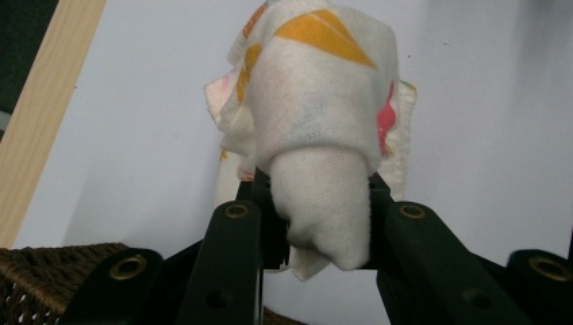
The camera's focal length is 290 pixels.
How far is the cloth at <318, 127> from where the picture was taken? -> 74mm
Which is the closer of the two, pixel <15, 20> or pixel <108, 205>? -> pixel <108, 205>
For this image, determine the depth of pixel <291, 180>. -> 76mm
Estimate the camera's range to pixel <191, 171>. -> 288mm
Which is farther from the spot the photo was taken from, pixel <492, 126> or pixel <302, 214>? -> pixel <492, 126>
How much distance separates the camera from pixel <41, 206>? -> 309mm
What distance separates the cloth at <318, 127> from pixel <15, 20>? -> 1823mm
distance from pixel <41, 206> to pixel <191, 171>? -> 173mm
